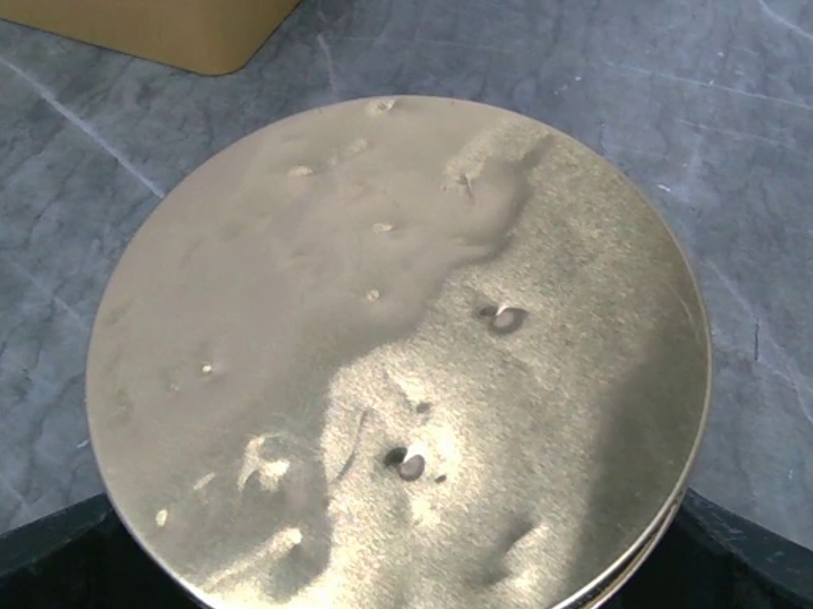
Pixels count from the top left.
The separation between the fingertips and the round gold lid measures 6 cm.
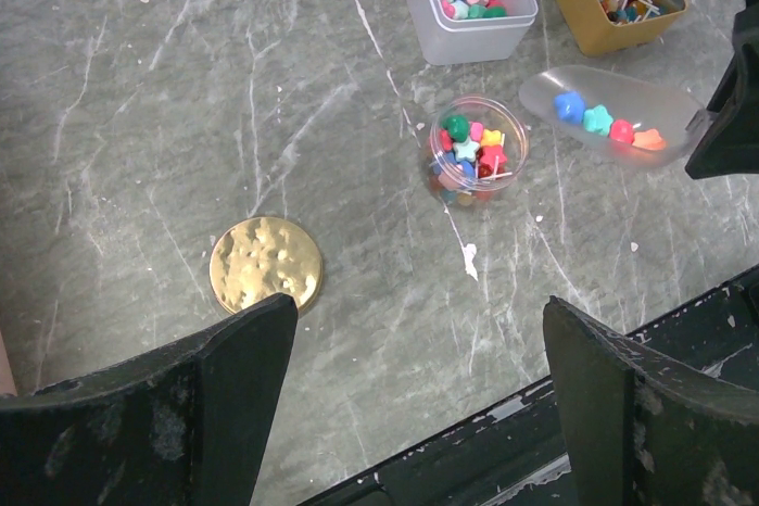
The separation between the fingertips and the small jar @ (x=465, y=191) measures 27 cm.
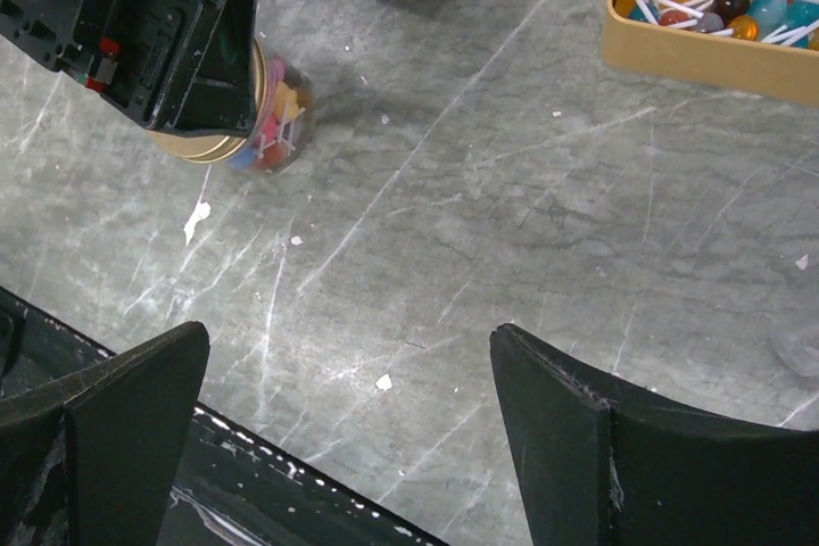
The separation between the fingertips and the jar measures 17 cm.
